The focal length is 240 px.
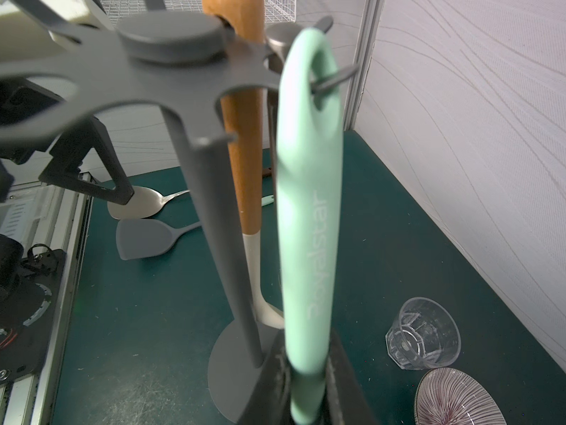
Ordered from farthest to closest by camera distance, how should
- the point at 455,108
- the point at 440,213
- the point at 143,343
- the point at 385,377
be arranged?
the point at 440,213
the point at 455,108
the point at 143,343
the point at 385,377

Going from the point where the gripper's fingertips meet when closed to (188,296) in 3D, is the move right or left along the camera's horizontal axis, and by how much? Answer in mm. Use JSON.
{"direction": "left", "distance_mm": 175}

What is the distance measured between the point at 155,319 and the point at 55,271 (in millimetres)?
208

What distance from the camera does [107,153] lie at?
23.3 cm

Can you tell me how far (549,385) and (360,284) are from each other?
0.33 m

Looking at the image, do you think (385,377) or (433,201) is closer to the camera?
(385,377)

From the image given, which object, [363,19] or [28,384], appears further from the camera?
[363,19]

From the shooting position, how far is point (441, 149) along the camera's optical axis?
49.5 centimetres

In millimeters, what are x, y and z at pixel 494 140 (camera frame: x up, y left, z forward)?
(121, -378, 391)

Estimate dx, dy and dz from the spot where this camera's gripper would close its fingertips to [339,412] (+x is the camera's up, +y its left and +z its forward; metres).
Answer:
(0.007, -0.004, -0.042)

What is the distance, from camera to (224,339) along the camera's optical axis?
402mm

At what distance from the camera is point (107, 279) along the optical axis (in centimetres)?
46.8

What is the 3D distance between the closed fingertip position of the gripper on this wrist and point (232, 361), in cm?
34.2

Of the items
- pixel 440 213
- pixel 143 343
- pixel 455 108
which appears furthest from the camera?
pixel 440 213

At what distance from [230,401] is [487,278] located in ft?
1.75

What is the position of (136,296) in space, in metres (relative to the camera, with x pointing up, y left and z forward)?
(-0.137, 0.255, 0.449)

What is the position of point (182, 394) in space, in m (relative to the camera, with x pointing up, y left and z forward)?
(-0.242, 0.141, 0.361)

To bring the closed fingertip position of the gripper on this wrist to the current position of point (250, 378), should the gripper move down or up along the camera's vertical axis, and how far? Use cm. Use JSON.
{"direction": "down", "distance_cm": 18.2}

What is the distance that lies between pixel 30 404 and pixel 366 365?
474 millimetres

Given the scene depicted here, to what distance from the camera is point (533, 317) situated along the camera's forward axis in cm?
40.8

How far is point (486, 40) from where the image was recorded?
36.1 centimetres

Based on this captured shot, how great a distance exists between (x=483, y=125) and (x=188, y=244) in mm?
607

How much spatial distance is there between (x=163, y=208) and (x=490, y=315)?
704mm

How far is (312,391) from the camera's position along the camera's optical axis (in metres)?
0.07

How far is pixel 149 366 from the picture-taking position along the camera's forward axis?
0.38m

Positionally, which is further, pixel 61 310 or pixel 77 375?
pixel 61 310

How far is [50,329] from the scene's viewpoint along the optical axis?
0.41 m
